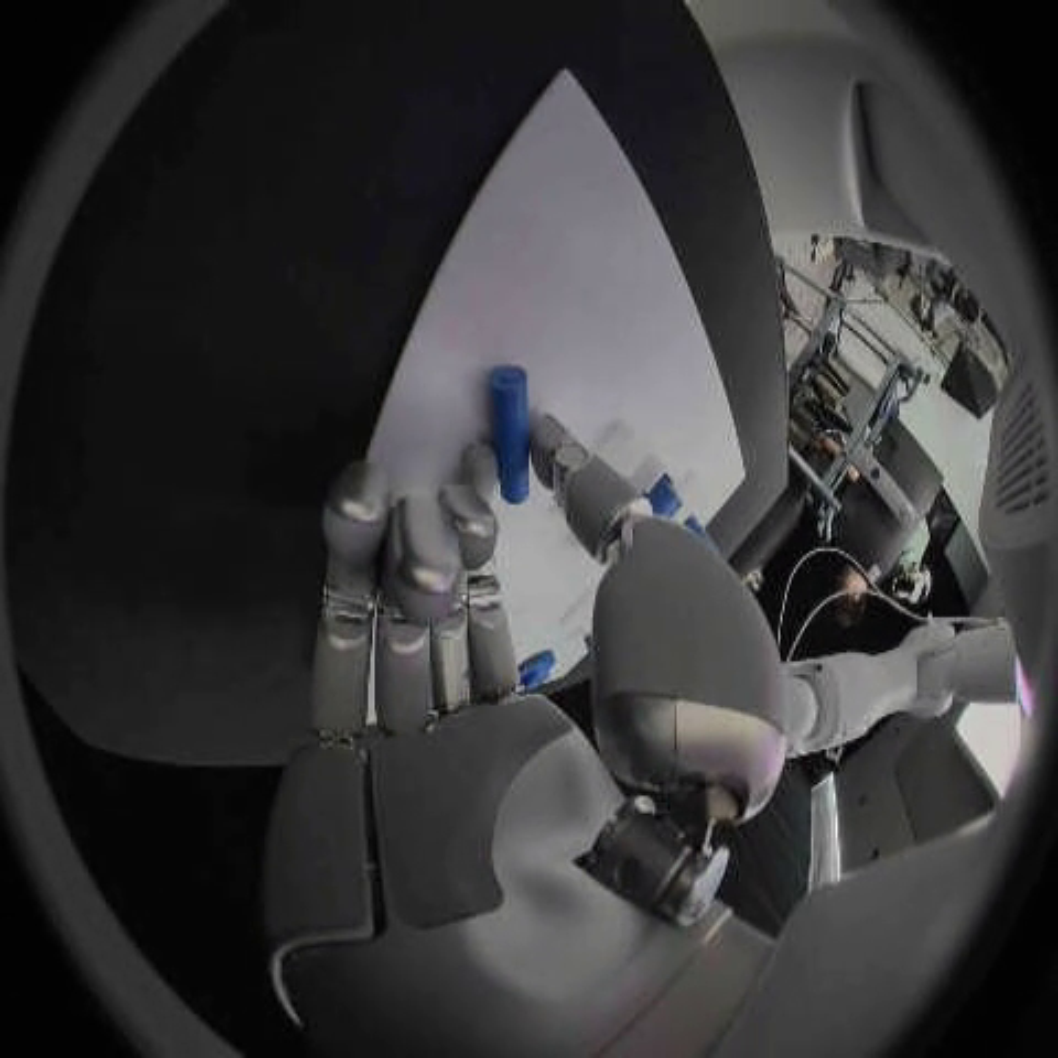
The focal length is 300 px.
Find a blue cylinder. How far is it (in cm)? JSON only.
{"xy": [508, 391], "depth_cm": 10.0}
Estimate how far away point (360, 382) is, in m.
0.09
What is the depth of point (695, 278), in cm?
11.2
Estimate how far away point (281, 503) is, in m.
0.10
